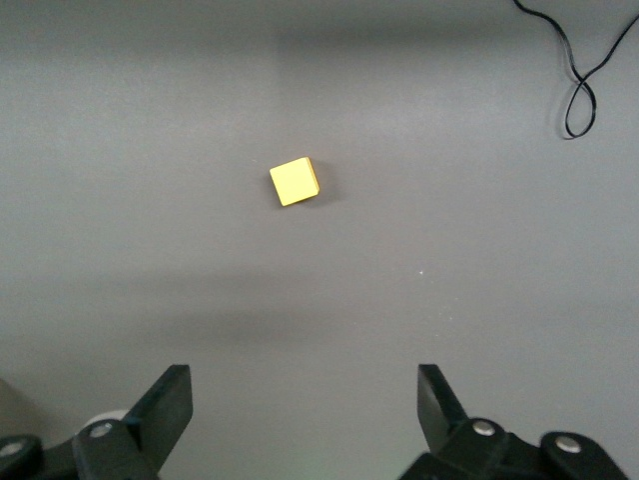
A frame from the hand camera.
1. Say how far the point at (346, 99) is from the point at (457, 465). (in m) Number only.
0.493
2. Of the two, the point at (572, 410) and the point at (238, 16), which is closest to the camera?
point at (238, 16)
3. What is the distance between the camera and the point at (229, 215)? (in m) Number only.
0.556
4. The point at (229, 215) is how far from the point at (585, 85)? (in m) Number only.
0.511
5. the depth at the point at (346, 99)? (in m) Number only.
0.518
